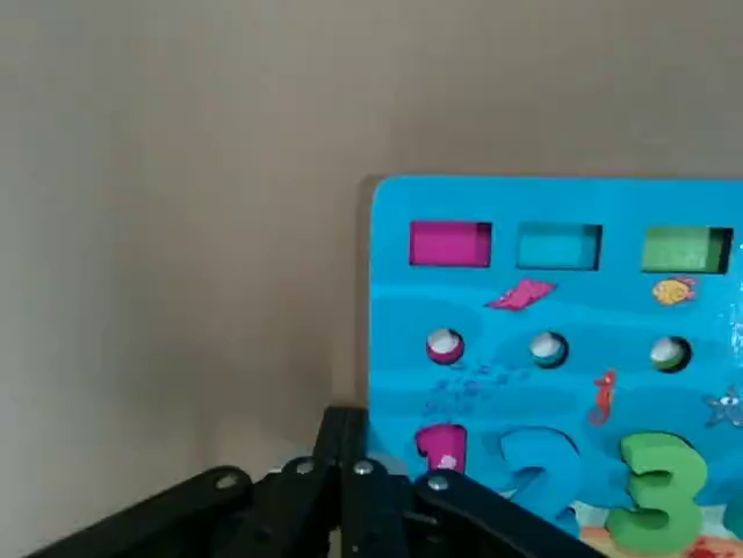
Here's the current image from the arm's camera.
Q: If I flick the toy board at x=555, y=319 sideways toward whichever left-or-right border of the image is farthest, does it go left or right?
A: left
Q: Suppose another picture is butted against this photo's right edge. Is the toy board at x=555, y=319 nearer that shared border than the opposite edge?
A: yes
